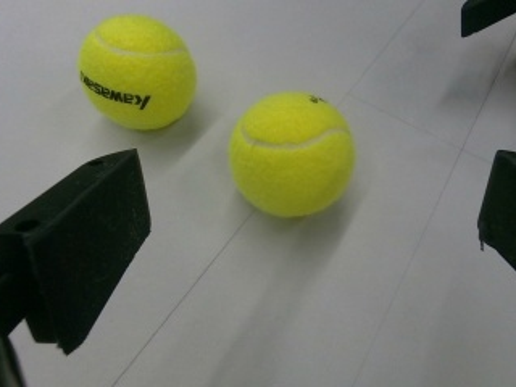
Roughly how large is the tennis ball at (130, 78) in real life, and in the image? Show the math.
Real span ≈ 6.3 cm
Edges: (99, 110), (175, 34)
Apparent span = √((175 - 99)² + (110 - 34)²) = 107 px
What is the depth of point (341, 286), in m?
0.19
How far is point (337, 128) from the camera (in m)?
0.17
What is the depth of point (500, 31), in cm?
33.4
